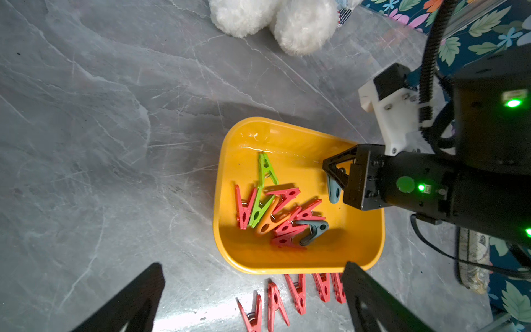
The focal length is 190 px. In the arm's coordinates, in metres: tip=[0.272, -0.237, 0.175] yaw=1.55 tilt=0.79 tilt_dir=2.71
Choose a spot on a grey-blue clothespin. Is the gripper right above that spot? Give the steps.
Grey-blue clothespin: at (334, 192)
Going straight down, the gripper lands at: (221, 245)
Gap right in the picture: about 0.186 m
Gap up in the picture: about 0.058 m
Picture right, in the arm's axes = (cos(yaw), sin(yaw)) = (cos(1.55), sin(1.55)) = (0.021, 1.000)
Picture up, in the arm's axes = (-sin(yaw), cos(yaw)) = (-1.000, 0.021)
Move = gap right * picture right + gap up * picture up = 0.186 * (0.021, 1.000) + 0.058 * (-1.000, 0.021) = (-0.054, 0.187) m
New position = tip + move = (0.272, -0.237) + (-0.054, 0.187) = (0.218, -0.050) m
Distance to move = sqrt((-0.054)^2 + 0.187^2) = 0.195 m
Lined up (within 0.02 m)? 0.195 >= 0.02, so no
